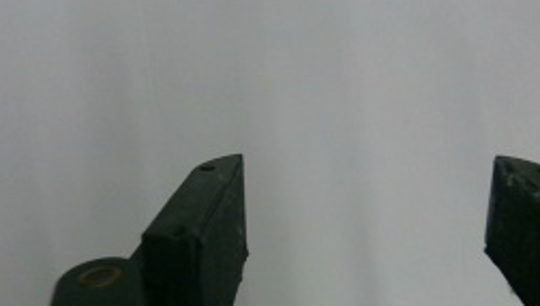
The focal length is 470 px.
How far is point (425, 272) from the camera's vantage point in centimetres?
22.5

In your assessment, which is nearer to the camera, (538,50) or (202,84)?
(202,84)

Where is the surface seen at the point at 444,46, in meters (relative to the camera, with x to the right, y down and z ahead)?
(0.094, -0.058, 0.241)

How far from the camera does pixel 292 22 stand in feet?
0.656

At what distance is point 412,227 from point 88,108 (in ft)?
0.499

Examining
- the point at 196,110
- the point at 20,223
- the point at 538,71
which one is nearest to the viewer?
the point at 20,223

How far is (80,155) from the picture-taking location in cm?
16.3

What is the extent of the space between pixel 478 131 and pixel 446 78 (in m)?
0.037

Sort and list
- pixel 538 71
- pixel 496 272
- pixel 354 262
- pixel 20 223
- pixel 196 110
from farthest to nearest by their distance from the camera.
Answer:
1. pixel 538 71
2. pixel 496 272
3. pixel 354 262
4. pixel 196 110
5. pixel 20 223

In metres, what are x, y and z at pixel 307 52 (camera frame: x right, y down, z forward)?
(0.017, -0.044, 0.203)

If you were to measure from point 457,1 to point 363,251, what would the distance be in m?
0.148

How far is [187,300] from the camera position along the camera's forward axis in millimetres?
76

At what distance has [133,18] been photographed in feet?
0.565

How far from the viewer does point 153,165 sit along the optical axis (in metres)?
0.172

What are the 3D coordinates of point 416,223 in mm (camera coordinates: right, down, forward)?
(73, 35, 224)

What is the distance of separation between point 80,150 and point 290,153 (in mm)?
78

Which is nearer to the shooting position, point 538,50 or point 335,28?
point 335,28

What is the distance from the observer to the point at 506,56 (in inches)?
10.40

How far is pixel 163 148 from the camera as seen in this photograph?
174 millimetres

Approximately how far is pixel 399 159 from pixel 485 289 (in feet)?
0.310

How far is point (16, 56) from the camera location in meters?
0.156

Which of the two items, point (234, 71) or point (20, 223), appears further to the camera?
point (234, 71)

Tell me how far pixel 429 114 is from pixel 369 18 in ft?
0.190
